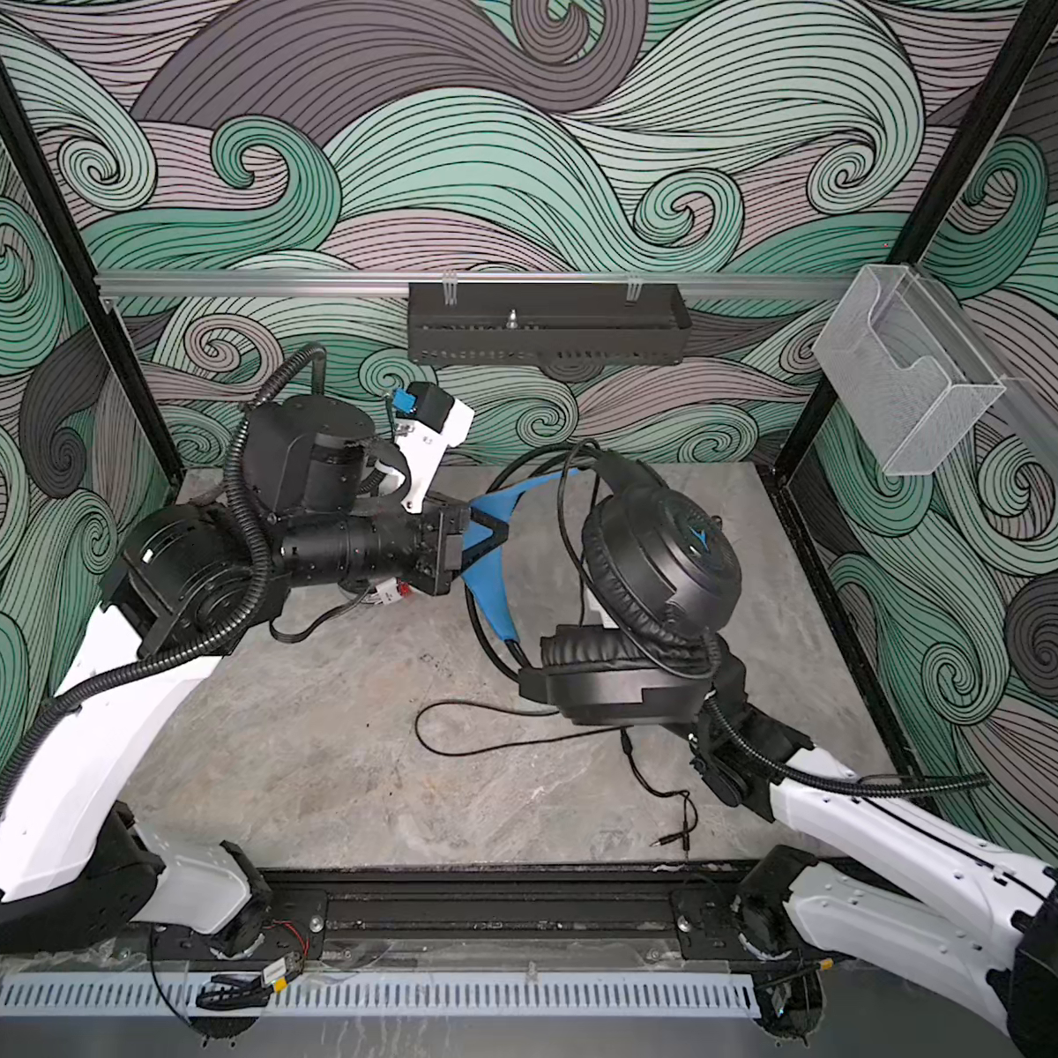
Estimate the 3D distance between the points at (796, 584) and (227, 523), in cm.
99.7
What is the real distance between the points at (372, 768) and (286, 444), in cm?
64.7
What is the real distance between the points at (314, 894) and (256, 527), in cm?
59.2
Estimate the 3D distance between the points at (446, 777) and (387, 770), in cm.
8.1
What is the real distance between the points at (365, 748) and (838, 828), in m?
0.577
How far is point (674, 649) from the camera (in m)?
0.362
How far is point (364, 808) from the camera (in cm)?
84.0
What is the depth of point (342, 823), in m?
0.828
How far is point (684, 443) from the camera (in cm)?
126.3
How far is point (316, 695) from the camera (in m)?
0.944
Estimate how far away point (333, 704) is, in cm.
93.8
